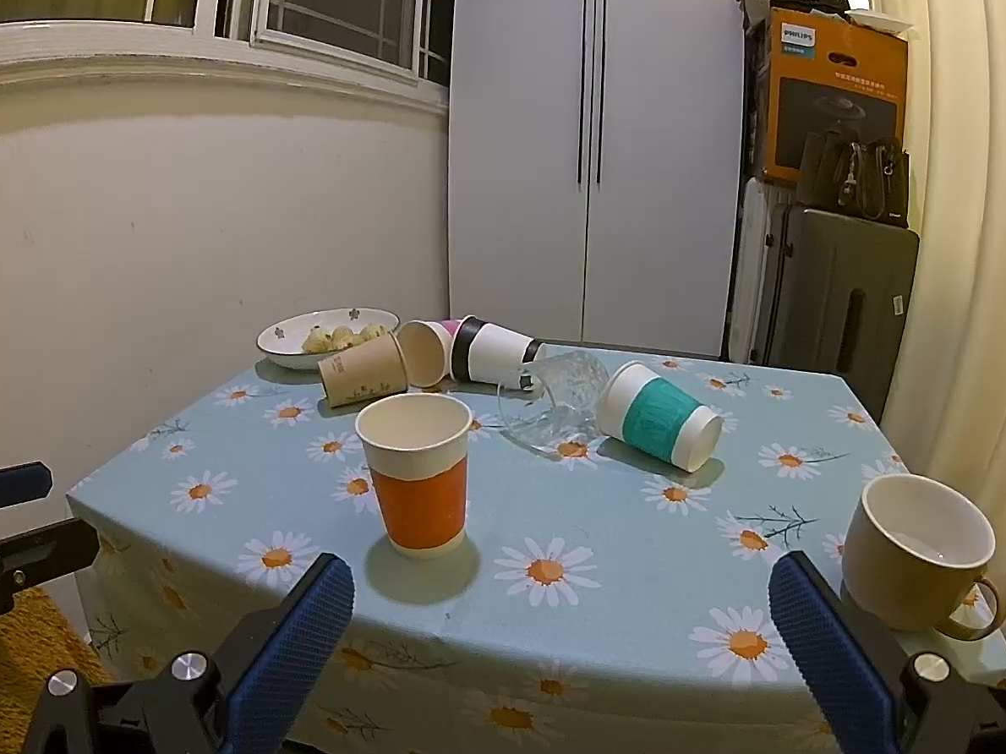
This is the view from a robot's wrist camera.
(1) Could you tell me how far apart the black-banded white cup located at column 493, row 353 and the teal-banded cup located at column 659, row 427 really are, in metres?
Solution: 0.214 m
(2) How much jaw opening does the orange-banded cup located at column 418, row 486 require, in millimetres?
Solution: 57 mm
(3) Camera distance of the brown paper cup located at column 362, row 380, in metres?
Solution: 0.506 m
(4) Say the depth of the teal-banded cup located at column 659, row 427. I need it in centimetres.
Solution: 41.5 cm
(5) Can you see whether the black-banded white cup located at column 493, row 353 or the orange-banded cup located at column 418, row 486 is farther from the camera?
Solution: the black-banded white cup
